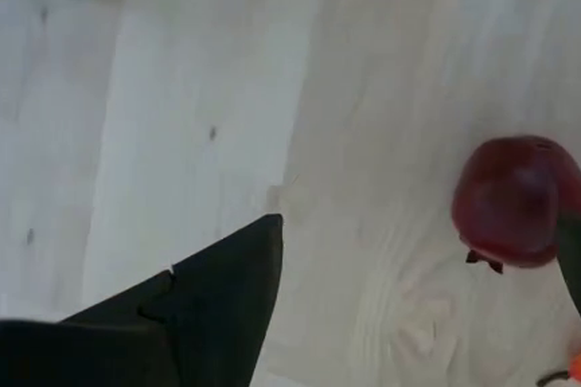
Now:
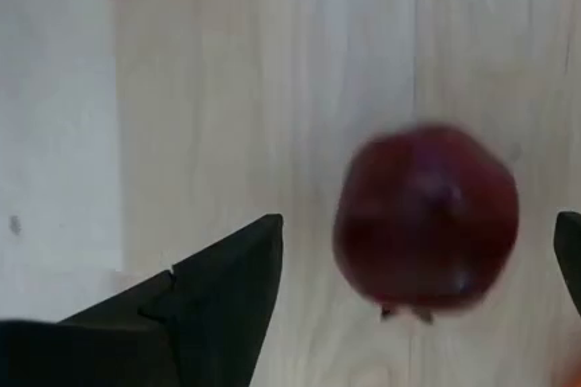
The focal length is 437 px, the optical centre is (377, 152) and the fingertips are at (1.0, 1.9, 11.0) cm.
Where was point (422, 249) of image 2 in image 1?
[519, 216]
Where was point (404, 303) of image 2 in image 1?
[488, 252]
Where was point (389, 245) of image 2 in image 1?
[496, 209]
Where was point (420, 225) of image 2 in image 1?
[522, 201]
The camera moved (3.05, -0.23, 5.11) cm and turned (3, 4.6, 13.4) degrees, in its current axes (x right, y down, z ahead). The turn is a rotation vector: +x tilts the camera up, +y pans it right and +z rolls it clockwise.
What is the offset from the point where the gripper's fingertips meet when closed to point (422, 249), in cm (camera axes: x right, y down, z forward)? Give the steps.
In image 1: (519, 216)
Lens distortion: small
With the camera's turn undone = (519, 216) rotated by (-3, -4.6, -13.4) degrees = (496, 207)
Parallax in x = 496 - 422 = 74 px
Pixels from centre = 496 - 377 = 119 px
Depth = (focal length × move right - pixels from centre × move ahead) / parallax = (437 × 3.05 - 119 × 5.11) / 74 = (1332.85 - 608.09) / 74 = 724.76 / 74 = 9.8 cm
Right of the camera = (x - centre x) × depth / focal length = (422 - 377) × 9.8 / 437 = 1.0 cm
Down from the camera = (y - centre y) × depth / focal length = (249 - 152) × 9.8 / 437 = 2.2 cm
Offset = (right, down, depth) - fingertips = (1.0, 2.2, 9.8) - (1.0, 1.9, 11.0) = (0.0, 0.3, -1.2) cm
If I closed now, would that point be between the fingertips? yes
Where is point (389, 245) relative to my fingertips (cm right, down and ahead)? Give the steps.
In image 1: (496, 209)
Lens distortion: small
With the camera's turn undone = (496, 209) rotated by (-3, -4.6, -13.4) degrees = (472, 206)
Parallax in x = 472 - 389 = 83 px
Pixels from centre = 472 - 377 = 95 px
Depth = (focal length × move right - pixels from centre × move ahead) / parallax = (437 × 3.05 - 95 × 5.11) / 83 = (1332.85 - 485.45) / 83 = 847.4 / 83 = 10.2 cm
Right of the camera = (x - centre x) × depth / focal length = (389 - 377) × 10.2 / 437 = 0.3 cm
Down from the camera = (y - centre y) × depth / focal length = (245 - 152) × 10.2 / 437 = 2.2 cm
Offset = (right, down, depth) - fingertips = (0.3, 2.2, 10.2) - (1.0, 1.9, 11.0) = (-0.7, 0.3, -0.8) cm
If I closed now, would that point be between the fingertips? yes
